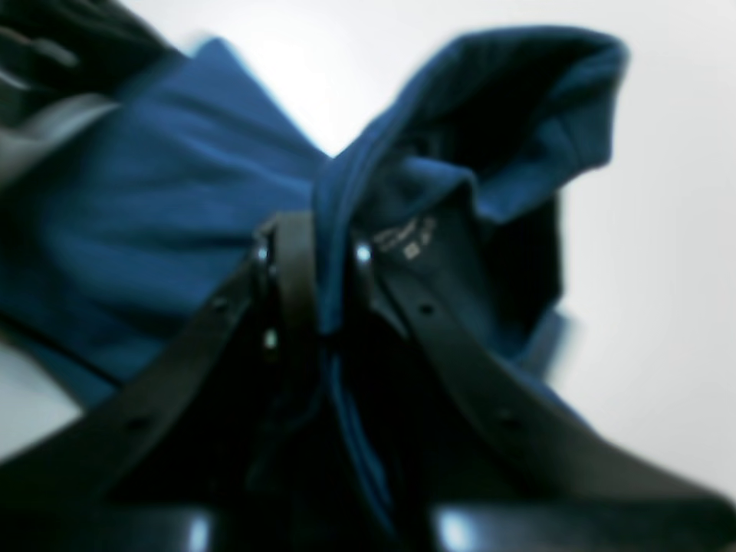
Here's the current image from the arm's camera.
> What's the depth of the T-shirt at <157, 222> in this frame?
0.189 m.
> Please tell me the depth of point <87, 349> as seen from the camera.
0.174 m.
> What distance is point <686, 418> from the camera at?
0.266 m.
> Estimate the distance between the camera and point <306, 77>.
0.259 m.
> distance from camera to point <162, 159>?
0.195 m.
> Is point <623, 235> in excess of 0.2 m from the lens? Return a boolean.
True
